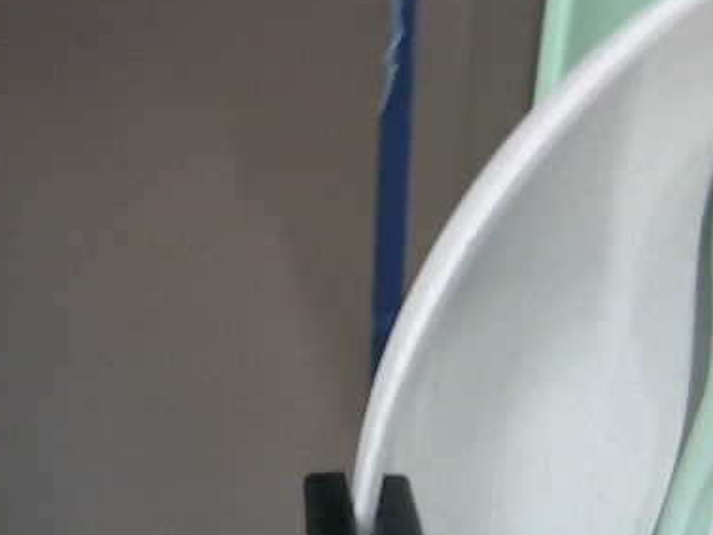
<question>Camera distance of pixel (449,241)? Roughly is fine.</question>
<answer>Its depth is about 0.14 meters.</answer>
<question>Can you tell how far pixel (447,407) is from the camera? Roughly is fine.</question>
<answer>It's 0.17 meters away.</answer>
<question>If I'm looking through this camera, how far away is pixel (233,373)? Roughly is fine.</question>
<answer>About 0.24 meters from the camera.</answer>
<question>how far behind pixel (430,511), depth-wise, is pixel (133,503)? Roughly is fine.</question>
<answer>0.06 meters.</answer>
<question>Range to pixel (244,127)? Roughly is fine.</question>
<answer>It's about 0.22 meters away.</answer>
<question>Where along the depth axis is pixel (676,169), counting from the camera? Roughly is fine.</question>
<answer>Close to 0.18 meters.</answer>
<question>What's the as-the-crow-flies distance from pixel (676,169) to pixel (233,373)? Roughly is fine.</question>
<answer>Roughly 0.12 meters.</answer>
